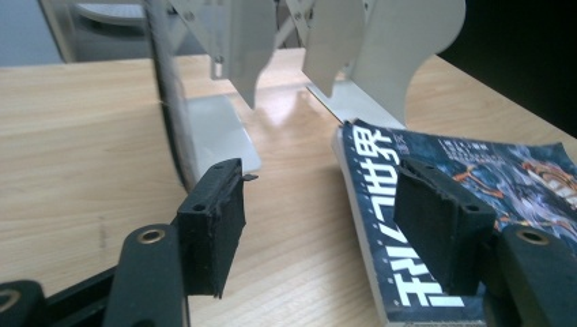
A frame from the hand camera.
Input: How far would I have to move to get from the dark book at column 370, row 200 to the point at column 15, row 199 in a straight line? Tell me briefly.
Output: roughly 282 millimetres
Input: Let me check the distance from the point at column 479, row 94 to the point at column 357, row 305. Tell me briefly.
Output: Roughly 484 millimetres.
